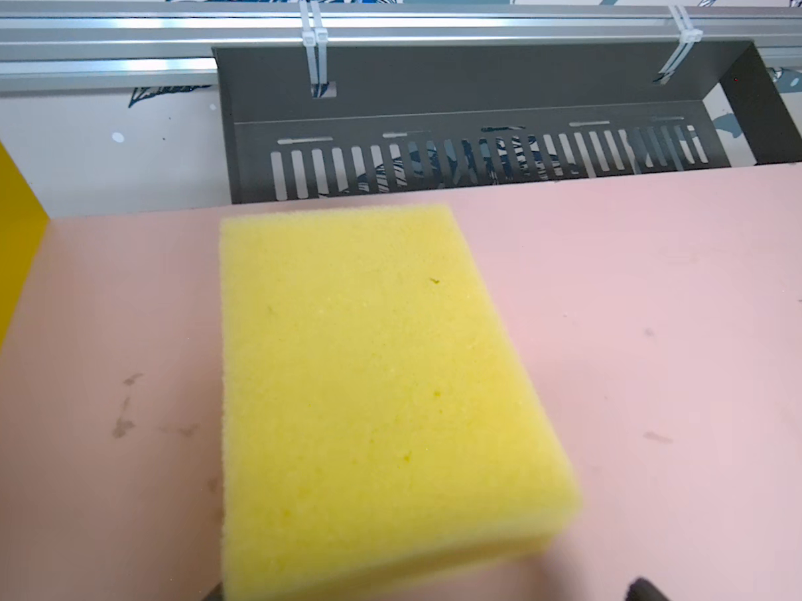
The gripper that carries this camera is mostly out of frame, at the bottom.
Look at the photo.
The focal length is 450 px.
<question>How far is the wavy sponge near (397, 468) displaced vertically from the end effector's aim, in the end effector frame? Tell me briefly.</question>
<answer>1.0 inches up in the tool frame.</answer>
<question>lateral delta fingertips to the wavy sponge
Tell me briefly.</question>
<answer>0.3 inches left or so.</answer>
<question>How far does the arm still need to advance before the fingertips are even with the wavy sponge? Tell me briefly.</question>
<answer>Roughly 0.4 inches ahead of the tips.</answer>
